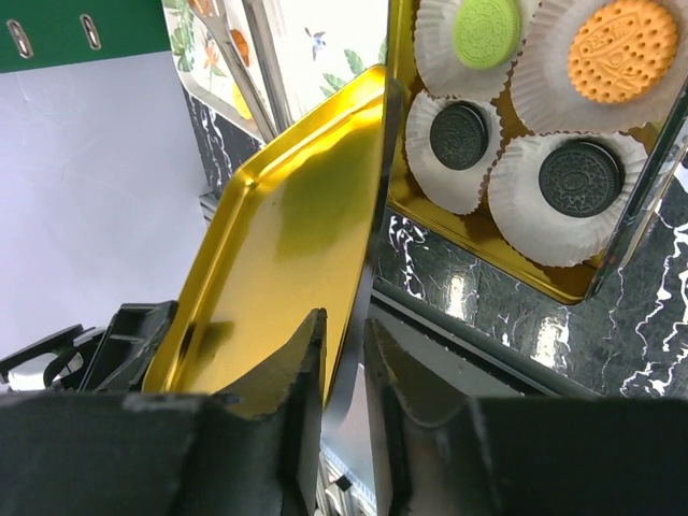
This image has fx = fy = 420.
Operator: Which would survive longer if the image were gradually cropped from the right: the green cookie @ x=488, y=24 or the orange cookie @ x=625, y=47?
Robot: The green cookie.
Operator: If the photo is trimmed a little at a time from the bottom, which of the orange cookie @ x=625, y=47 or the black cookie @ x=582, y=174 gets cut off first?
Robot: The black cookie.
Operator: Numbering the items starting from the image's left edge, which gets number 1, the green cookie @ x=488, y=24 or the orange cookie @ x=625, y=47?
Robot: The green cookie.
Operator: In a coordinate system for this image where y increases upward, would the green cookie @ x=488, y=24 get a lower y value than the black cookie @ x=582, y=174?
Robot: No.
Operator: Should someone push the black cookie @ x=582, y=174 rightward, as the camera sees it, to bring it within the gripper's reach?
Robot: No.
